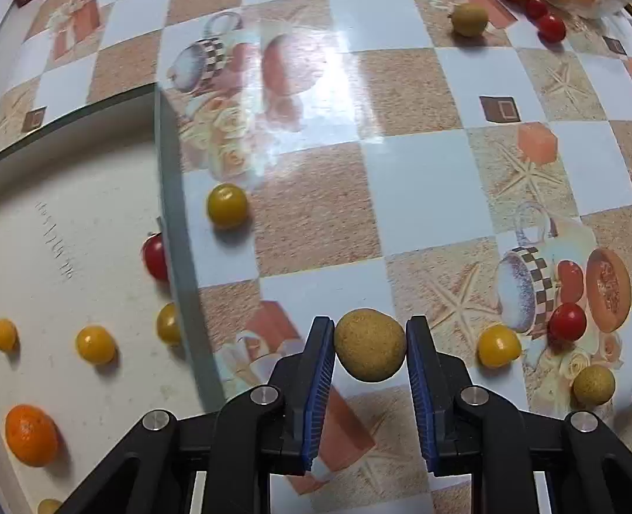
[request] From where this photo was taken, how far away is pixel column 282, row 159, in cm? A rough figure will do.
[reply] Its depth is about 19cm.
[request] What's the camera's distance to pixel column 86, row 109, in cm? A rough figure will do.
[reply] 17cm from the camera.
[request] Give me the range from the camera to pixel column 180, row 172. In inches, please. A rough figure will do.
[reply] Its depth is about 8in.
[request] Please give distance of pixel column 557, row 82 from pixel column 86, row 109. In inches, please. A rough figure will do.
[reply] My estimate is 12in.
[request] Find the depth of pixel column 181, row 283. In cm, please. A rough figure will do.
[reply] About 16cm from the camera.
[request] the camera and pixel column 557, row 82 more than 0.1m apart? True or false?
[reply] True.
